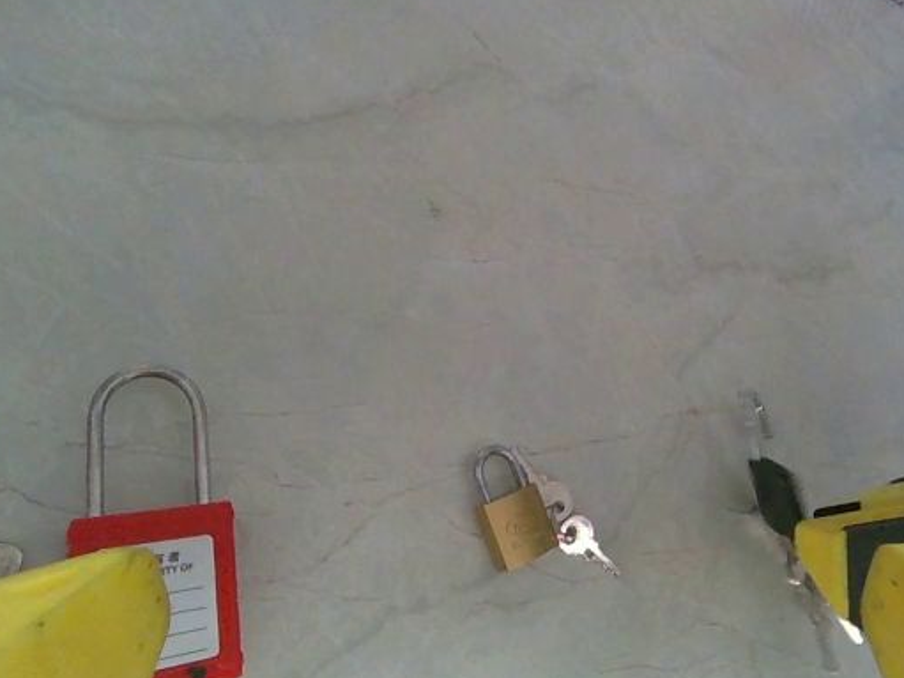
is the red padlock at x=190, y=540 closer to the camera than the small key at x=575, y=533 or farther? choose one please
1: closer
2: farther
1
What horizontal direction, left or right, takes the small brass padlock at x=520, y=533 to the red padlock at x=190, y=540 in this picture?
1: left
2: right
1
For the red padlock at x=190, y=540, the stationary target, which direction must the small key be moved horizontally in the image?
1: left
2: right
1
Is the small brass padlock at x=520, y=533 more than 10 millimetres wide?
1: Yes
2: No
1
